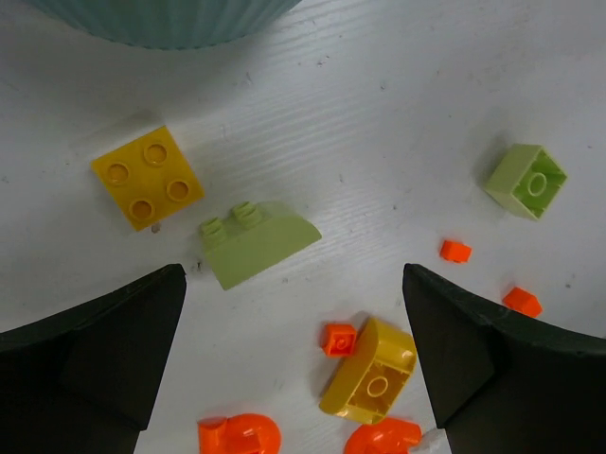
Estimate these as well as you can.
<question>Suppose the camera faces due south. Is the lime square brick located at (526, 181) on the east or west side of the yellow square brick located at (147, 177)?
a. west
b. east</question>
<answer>a.</answer>
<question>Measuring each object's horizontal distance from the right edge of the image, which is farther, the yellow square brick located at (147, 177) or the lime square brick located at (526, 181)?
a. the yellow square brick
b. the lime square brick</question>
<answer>a.</answer>
